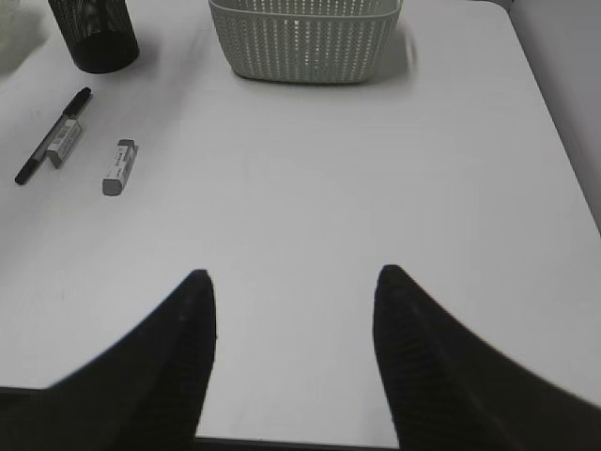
Own-frame vertical fingertip shift toward the basket at (297, 41) ... up
fingertip distance (the eraser at (115, 180)) ... 12.9 inches
the black pen lateral displacement relative to the gripper ... 8.7 inches to the left
remaining stroke from the gripper tips to the black pen ... 14.9 inches
